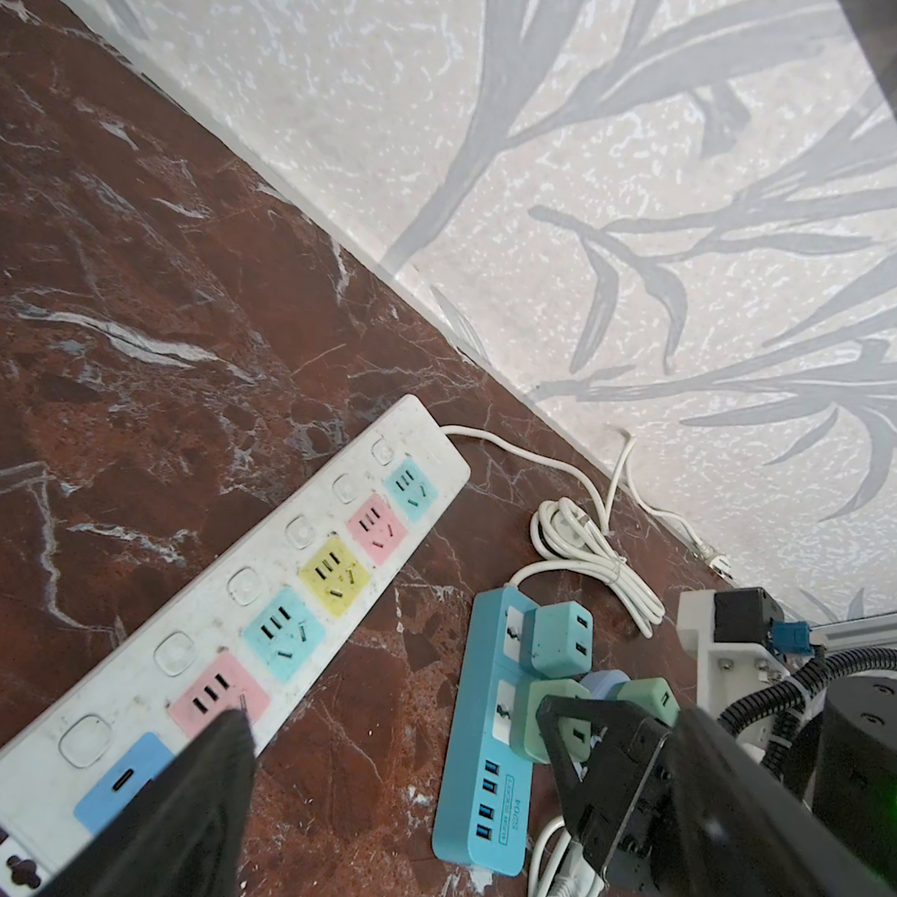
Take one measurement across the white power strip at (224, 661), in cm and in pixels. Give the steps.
Real size ≈ 7.8 cm
Opposite edges: (171, 600), (280, 725)
Size in pixels = √((280 − 171)² + (725 − 600)²) = 166 px
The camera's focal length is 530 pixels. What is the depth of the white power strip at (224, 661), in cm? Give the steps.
Depth = focal length × real size ÷ size in pixels = 530 × 7.8 ÷ 166 = 24.9 cm
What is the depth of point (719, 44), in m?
0.351
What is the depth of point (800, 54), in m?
0.346
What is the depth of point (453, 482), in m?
0.401
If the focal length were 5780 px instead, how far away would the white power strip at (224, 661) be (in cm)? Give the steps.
Depth = focal length × real size ÷ size in pixels = 5780 × 7.8 ÷ 166 = 271.6 cm
